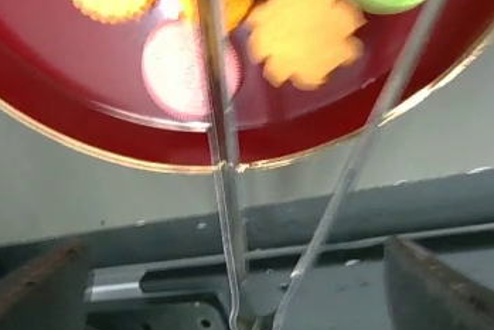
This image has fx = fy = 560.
Suppose the pink cookie at x=171, y=53 slid a tiny bit left within the picture. Would its on-screen distance from the orange flower cookie at x=303, y=27 grow? yes
Which vertical rule-of-thirds line is the pink cookie at x=171, y=53 nearer to: left or right? left
